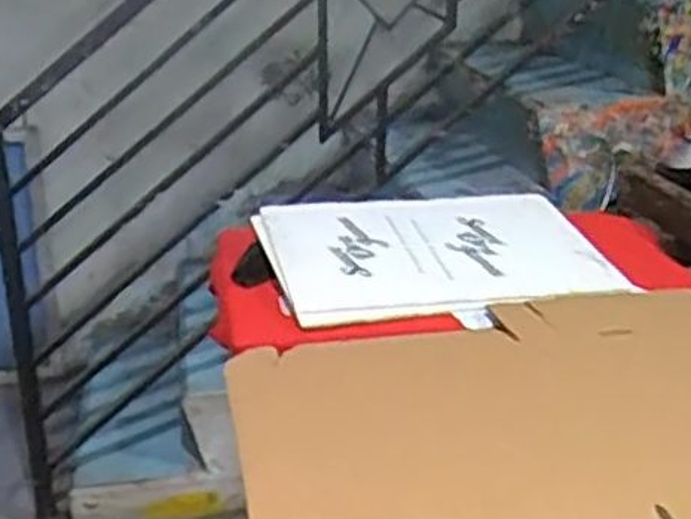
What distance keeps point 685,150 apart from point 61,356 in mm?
1816

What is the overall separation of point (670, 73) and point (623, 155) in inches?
7.55

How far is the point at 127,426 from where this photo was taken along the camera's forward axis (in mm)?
2350

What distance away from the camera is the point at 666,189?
1444mm

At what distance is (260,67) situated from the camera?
2611 mm

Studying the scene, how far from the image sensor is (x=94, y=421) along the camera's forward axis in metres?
2.46

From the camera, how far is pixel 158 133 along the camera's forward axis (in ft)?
9.11

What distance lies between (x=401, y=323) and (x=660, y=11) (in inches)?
47.07

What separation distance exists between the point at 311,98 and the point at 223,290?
4.788 ft

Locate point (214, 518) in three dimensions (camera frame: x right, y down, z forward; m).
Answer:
(-0.296, 0.586, 2.170)

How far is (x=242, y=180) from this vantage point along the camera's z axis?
104.53 inches

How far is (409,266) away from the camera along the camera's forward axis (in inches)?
44.99

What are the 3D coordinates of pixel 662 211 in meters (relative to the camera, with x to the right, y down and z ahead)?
(0.484, -0.073, 1.431)

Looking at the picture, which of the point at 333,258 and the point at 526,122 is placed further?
the point at 526,122

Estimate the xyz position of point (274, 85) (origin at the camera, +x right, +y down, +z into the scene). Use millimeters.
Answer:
(-195, -476, 2622)

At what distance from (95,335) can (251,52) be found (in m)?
0.93

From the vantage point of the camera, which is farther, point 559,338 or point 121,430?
point 121,430

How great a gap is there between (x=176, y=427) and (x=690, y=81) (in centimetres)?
141.0

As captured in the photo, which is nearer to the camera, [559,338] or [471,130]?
[559,338]

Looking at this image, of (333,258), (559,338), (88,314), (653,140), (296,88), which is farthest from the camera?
(88,314)

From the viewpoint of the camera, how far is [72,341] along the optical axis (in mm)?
2830

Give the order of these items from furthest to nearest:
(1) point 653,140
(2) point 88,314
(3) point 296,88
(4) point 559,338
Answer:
(2) point 88,314
(3) point 296,88
(1) point 653,140
(4) point 559,338

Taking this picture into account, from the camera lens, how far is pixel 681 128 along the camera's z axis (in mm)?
2067
